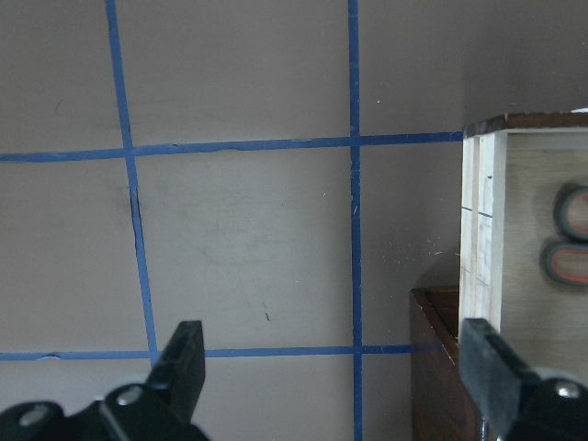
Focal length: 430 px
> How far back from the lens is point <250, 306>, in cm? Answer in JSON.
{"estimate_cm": 48.5}
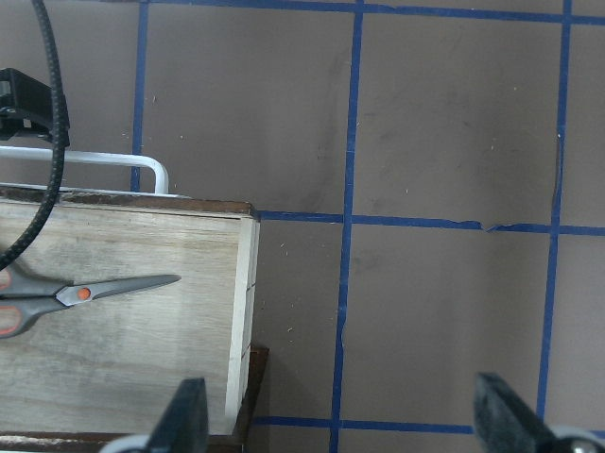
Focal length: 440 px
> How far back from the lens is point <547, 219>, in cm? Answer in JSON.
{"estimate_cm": 50.5}
